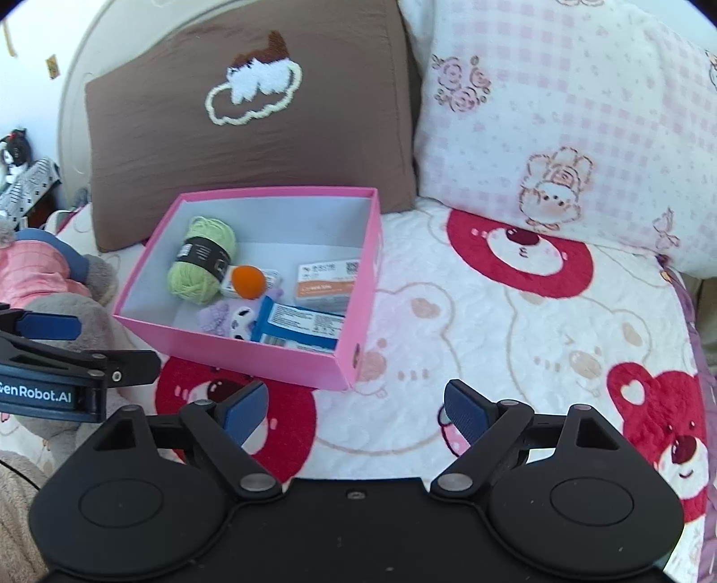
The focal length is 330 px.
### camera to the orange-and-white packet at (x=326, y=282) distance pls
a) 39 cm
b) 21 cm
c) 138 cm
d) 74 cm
a

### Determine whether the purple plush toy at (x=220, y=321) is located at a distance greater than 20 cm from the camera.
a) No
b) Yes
b

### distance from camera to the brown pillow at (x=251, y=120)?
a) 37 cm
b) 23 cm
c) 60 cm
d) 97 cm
a

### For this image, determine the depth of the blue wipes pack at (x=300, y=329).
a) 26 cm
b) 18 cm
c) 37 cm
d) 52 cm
c

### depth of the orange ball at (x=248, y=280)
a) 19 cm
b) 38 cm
b

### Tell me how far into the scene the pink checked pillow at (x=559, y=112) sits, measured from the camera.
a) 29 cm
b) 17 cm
a

